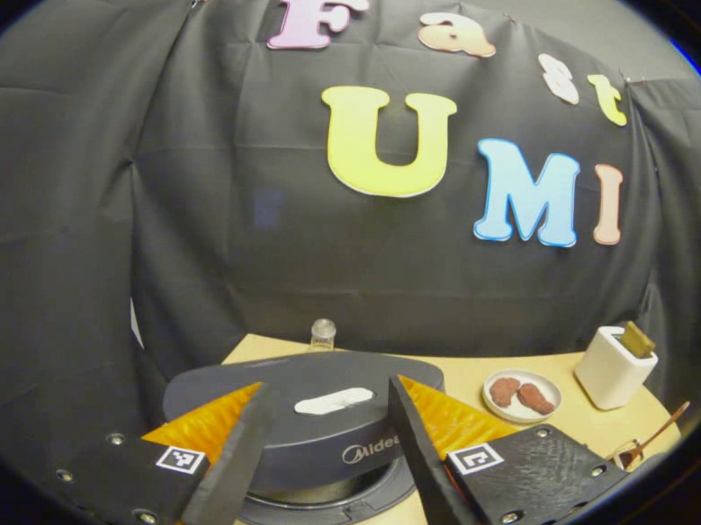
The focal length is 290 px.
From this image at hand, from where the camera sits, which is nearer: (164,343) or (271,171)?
(271,171)

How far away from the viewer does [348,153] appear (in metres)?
0.66

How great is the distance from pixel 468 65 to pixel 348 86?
0.40 m

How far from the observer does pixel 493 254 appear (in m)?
0.73

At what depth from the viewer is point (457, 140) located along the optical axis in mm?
674

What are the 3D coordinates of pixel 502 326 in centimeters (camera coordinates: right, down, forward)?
(47.0, 22.9, 78.1)

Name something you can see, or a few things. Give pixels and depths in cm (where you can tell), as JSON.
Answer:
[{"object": "lid", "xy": [312, 427]}, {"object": "plate", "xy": [523, 397], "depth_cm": 50.4}]

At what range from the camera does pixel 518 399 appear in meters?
0.51

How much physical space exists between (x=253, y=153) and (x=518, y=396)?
3.081ft

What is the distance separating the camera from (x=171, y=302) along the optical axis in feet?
2.43

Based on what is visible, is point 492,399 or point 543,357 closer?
point 492,399

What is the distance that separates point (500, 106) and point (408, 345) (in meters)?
0.85

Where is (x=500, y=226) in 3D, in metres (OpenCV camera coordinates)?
(0.421, -0.107, 0.719)

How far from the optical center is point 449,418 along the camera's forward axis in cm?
10.5

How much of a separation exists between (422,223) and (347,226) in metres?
0.19

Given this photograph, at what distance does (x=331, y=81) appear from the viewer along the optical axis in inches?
24.47

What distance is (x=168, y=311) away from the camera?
74.9 centimetres

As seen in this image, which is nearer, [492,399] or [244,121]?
[492,399]
